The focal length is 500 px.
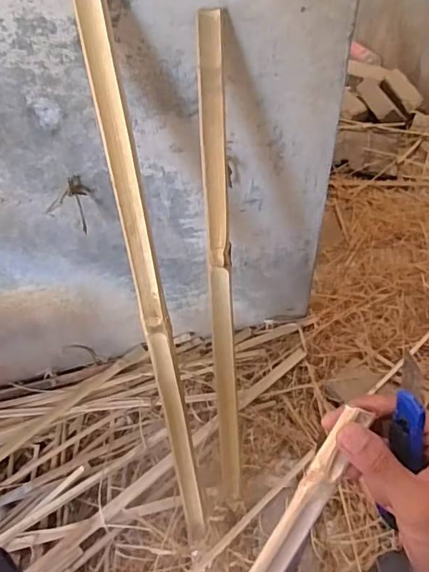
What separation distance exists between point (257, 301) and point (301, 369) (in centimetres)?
17.8

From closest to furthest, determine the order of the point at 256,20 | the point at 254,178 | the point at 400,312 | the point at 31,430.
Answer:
the point at 256,20, the point at 254,178, the point at 31,430, the point at 400,312

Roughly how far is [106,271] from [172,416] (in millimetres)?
299

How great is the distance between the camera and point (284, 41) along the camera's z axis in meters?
0.666

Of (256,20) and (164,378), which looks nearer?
(256,20)

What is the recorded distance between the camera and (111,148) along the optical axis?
63.0 centimetres

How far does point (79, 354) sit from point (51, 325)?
0.108 metres

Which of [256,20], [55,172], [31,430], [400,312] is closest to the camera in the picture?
[256,20]

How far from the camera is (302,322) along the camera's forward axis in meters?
1.160

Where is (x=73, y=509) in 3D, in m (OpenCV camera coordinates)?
(-0.275, 0.435, 0.963)

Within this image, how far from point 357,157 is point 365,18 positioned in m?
0.749

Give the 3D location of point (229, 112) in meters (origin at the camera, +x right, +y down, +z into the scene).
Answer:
(0.022, -0.255, 0.732)

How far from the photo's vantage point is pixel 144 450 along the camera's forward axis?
99.8 cm

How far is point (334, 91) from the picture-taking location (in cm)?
73.6

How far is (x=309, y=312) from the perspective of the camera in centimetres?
118.5

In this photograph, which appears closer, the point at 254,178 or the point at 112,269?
the point at 254,178

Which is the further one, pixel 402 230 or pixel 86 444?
pixel 402 230

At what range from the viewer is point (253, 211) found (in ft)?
2.934

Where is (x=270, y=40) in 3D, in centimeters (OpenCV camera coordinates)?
(7.5, -32.7, 66.2)

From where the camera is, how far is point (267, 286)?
3.484 ft

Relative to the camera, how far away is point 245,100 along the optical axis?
0.721 m

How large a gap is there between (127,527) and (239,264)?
0.544 meters

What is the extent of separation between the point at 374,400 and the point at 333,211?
1.206 m
